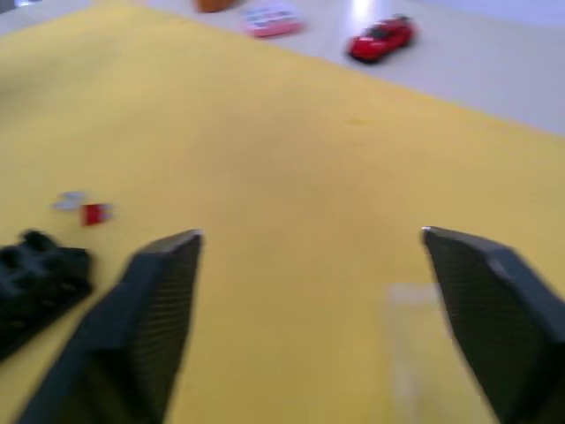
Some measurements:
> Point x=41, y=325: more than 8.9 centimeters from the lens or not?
Yes.
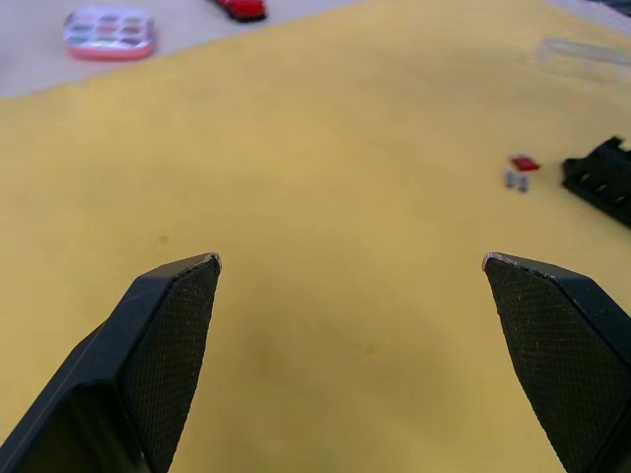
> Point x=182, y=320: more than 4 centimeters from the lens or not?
Yes.
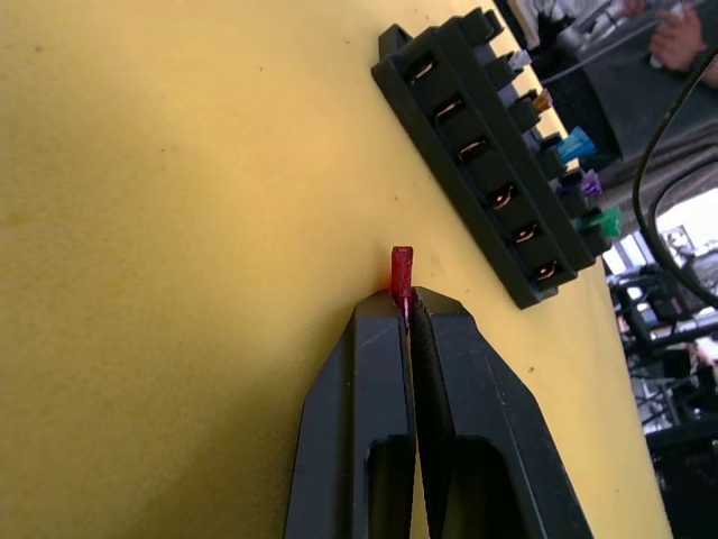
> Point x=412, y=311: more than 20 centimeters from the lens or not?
No.
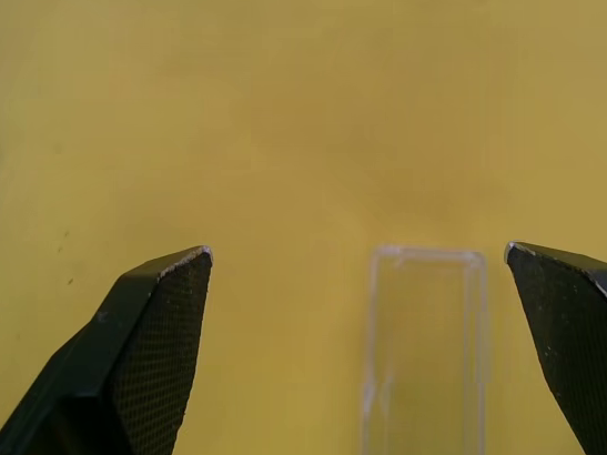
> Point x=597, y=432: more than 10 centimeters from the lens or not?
No.
